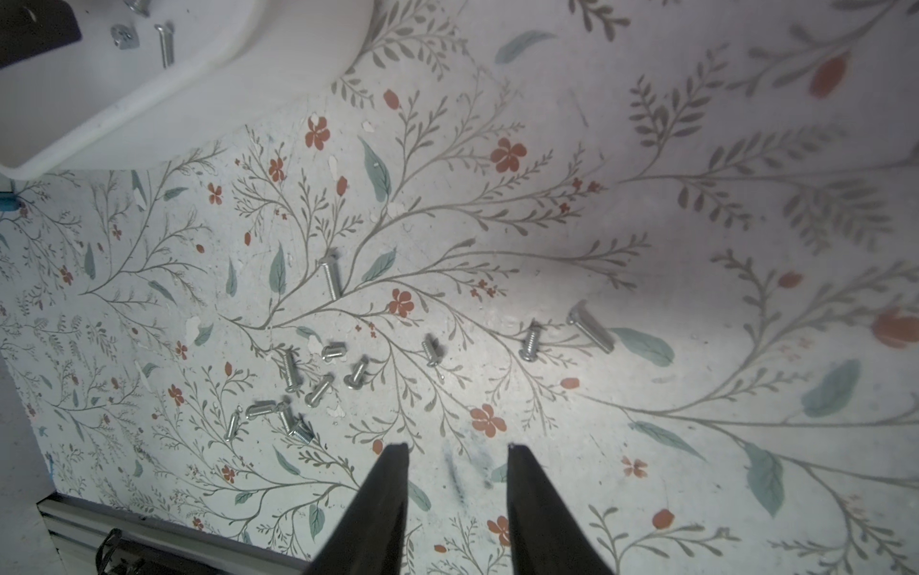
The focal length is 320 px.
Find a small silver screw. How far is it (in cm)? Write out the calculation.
Pixel: (330, 268)
Edge pixels: (325, 257), (339, 297)
Apparent span = sqrt((339 - 325)^2 + (297 - 257)^2) = 42 px
Actual span ≈ 2.3 cm
Depth = focal length * actual span / apparent span = 320 * 2.3 / 42 = 17.5 cm
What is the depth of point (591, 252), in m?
0.136
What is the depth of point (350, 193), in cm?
17.3
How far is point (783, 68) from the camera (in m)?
0.104
